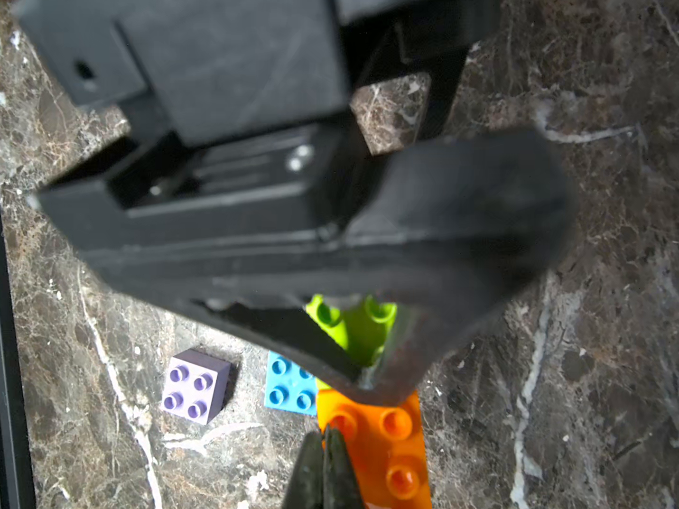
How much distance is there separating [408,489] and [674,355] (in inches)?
7.24

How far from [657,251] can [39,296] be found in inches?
15.54

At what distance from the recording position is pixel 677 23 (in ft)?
0.616

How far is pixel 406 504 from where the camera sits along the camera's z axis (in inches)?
3.75

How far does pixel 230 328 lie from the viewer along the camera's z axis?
0.063 meters

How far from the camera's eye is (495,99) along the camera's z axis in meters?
0.195

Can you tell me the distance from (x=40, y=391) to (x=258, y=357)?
0.559ft

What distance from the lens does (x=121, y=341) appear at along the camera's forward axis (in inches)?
8.35

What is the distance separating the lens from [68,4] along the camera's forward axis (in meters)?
0.037

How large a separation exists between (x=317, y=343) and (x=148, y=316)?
182mm

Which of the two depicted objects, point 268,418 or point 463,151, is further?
point 268,418

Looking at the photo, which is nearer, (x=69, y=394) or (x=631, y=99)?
(x=631, y=99)

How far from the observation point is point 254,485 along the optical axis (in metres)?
0.202

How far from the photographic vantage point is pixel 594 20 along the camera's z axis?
0.191 meters

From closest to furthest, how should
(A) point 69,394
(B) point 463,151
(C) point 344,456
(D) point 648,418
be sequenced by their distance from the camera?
(B) point 463,151 → (C) point 344,456 → (D) point 648,418 → (A) point 69,394

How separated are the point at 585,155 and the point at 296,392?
205 millimetres

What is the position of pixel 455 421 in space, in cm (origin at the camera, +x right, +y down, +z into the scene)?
(6.8, 9.3, 19.2)

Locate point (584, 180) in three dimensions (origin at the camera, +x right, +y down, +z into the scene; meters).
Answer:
(0.136, -0.038, 0.190)

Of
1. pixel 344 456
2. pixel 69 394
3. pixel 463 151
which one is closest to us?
pixel 463 151

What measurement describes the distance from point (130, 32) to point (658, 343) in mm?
256

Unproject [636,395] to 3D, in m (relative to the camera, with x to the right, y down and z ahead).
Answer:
(0.162, 0.072, 0.185)

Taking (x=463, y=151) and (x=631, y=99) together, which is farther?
(x=631, y=99)

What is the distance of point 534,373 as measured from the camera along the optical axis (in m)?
0.189
